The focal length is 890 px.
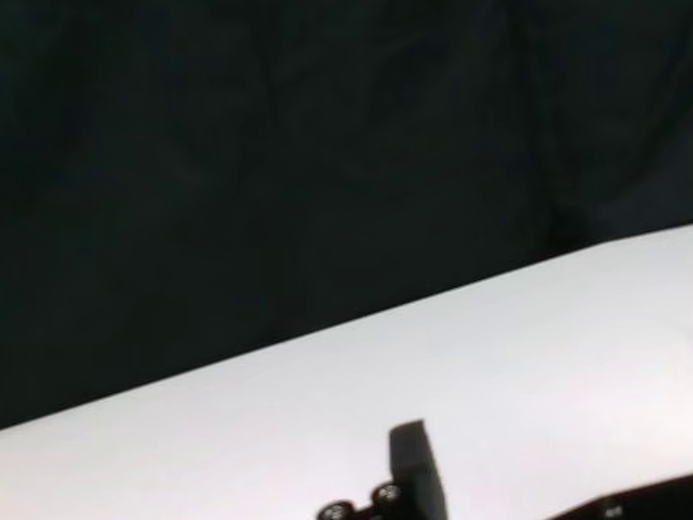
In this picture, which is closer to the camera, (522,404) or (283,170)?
(522,404)

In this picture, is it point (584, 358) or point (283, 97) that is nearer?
point (584, 358)

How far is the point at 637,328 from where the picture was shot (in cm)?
47.8

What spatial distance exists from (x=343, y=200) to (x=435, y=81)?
95 millimetres

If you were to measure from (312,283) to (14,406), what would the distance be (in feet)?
0.65

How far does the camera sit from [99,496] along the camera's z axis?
0.46 m

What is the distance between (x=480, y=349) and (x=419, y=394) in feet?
0.18

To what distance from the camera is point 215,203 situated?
21.61 inches

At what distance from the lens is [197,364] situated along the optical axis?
0.59 metres

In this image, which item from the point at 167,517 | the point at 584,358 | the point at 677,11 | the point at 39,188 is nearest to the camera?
the point at 167,517

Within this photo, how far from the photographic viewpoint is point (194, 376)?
58.2cm

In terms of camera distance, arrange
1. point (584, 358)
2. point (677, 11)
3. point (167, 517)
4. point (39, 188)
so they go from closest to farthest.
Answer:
point (167, 517) < point (584, 358) < point (39, 188) < point (677, 11)

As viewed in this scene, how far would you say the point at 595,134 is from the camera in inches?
23.39

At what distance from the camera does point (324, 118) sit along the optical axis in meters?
0.54

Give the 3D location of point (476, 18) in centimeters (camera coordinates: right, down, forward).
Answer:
(8.2, -15.2, 55.8)

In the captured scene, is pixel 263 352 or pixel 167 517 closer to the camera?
pixel 167 517

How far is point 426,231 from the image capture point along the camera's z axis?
0.59m

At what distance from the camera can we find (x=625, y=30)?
1.857ft

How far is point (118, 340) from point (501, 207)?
26.3 cm

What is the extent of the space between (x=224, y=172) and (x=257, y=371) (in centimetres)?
12.5

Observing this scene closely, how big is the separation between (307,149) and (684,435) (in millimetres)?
280

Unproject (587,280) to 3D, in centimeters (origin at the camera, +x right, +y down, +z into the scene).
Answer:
(15.3, 1.3, 56.1)

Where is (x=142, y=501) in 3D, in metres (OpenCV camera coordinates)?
(-0.099, 0.117, 0.446)
